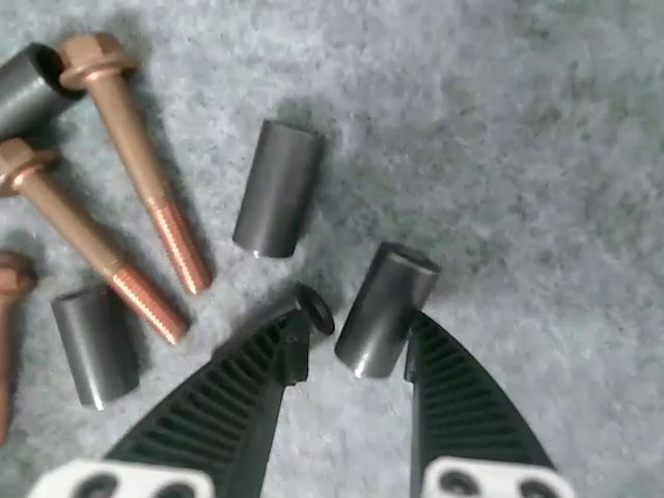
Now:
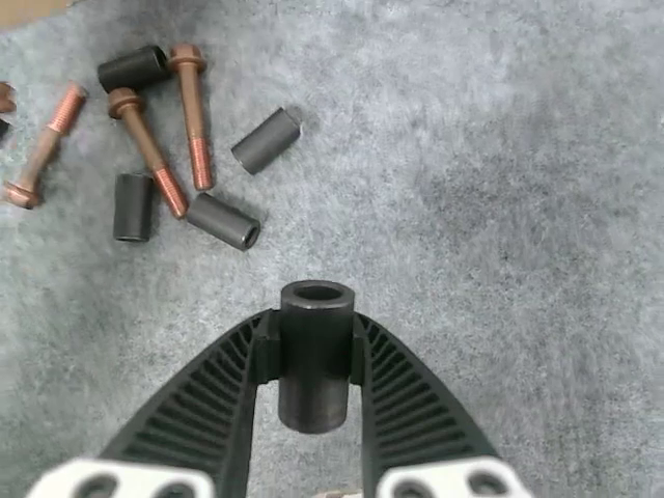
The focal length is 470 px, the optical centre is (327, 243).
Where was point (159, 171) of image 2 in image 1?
[116, 275]
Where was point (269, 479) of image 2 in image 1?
out of view
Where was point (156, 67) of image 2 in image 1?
[48, 94]
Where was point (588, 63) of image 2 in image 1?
out of view
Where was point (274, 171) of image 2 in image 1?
[312, 234]
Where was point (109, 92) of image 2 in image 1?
out of view
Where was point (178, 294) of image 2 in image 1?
hidden
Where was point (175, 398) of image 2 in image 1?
on the gripper
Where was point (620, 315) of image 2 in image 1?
out of view
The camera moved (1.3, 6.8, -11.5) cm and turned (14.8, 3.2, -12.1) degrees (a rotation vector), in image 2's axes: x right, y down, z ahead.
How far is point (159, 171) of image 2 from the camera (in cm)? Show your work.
In image 1: (116, 275)
Lens distortion: small
Corrected for the turn = (116, 275) rotated by (-14.8, -3.2, 12.1) degrees = (59, 351)
Shift in y = 351 - 171 = 180 px
Pixels from centre = 351 - 243 = 108 px
Depth = (focal length × move down - pixels from centre × move ahead) / shift = (470 × 6.8 - 108 × (-11.5)) / 180 = (3196 - (-1242)) / 180 = 4438 / 180 = 24.7 cm
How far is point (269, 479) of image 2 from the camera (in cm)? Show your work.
In image 1: out of view, so can't triangulate
Estimated depth ≈ 23.6 cm
